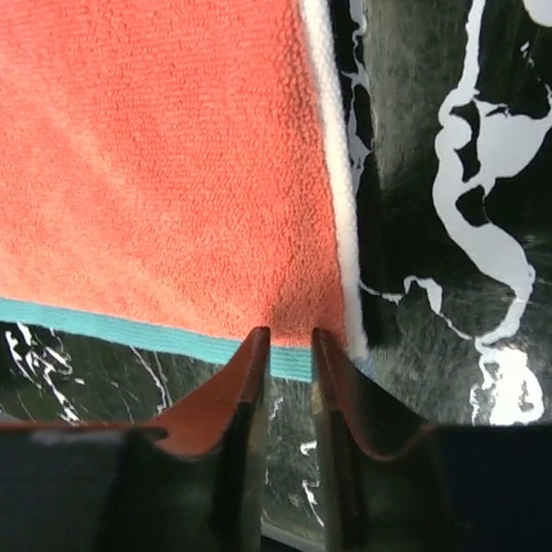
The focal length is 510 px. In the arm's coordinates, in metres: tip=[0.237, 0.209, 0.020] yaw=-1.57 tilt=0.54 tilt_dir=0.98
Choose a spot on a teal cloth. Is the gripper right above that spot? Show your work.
Teal cloth: pixel (288, 362)
Spot straight below the gripper: (296, 331)
Gap right in the image ≈ -0.003 m
Gap up in the image ≈ -0.014 m
Image right, in the arm's axes = (cos(yaw), sin(yaw)) = (cos(-1.57), sin(-1.57)) = (0.001, -1.000)
Image up, in the arm's axes = (-sin(yaw), cos(yaw)) = (1.000, 0.001)
Move = gap right × image right + gap up × image up = -0.003 × (0.001, -1.000) + (-0.014) × (1.000, 0.001) = (-0.014, 0.003) m
Target = tip + move = (0.237, 0.209) + (-0.014, 0.003) = (0.223, 0.212) m
Length of the move = √((-0.014)² + 0.003²) = 0.014 m
Lined up (within 0.02 m)? 0.014 < 0.02, so yes
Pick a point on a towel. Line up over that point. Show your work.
Towel: pixel (115, 147)
Spot straight below the gripper: (296, 331)
Gap right in the image ≈ -0.059 m
Gap up in the image ≈ 0.049 m
Image right, in the arm's axes = (cos(yaw), sin(yaw)) = (cos(-1.57), sin(-1.57)) = (0.001, -1.000)
Image up, in the arm's axes = (-sin(yaw), cos(yaw)) = (1.000, 0.001)
Move = gap right × image right + gap up × image up = -0.059 × (0.001, -1.000) + 0.049 × (1.000, 0.001) = (0.049, 0.059) m
Target = tip + move = (0.237, 0.209) + (0.049, 0.059) = (0.286, 0.268) m
Length of the move = √(0.049² + 0.059²) = 0.077 m
Lined up to begin with (within 0.02 m)? 0.077 ≥ 0.02, so no
